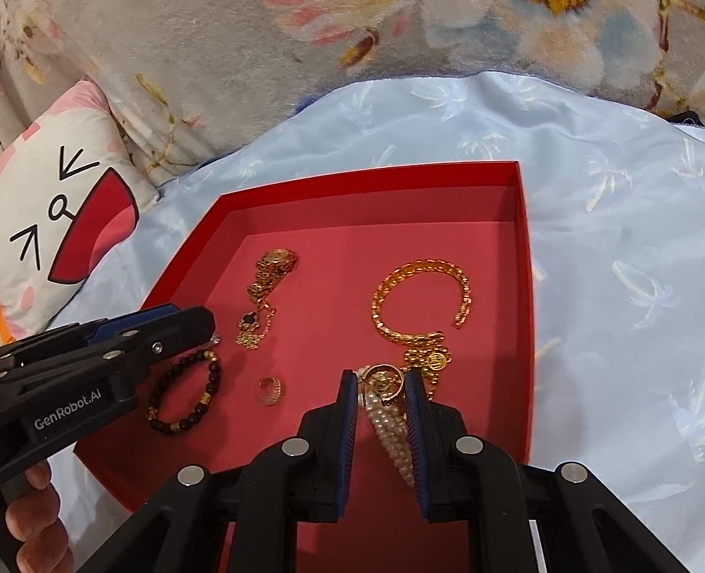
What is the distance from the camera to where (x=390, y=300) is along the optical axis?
205 millimetres

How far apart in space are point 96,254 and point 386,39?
47.1 centimetres

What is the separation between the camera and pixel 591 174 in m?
0.18

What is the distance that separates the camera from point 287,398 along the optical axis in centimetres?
18.6

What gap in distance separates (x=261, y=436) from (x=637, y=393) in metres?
0.20

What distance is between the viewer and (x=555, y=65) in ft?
0.72

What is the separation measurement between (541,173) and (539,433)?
0.18m

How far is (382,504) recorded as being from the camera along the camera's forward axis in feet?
0.44

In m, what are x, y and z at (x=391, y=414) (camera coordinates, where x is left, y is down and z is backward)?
(-0.017, 0.058, -0.148)

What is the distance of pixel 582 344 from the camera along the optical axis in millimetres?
146

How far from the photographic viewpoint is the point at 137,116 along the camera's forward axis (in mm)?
412

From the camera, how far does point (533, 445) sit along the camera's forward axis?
0.13m

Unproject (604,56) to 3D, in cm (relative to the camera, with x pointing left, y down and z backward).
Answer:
(-21.5, -20.9, -18.8)

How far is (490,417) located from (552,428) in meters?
0.03

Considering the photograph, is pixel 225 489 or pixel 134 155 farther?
pixel 134 155

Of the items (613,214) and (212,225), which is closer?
(613,214)

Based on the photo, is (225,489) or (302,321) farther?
(302,321)
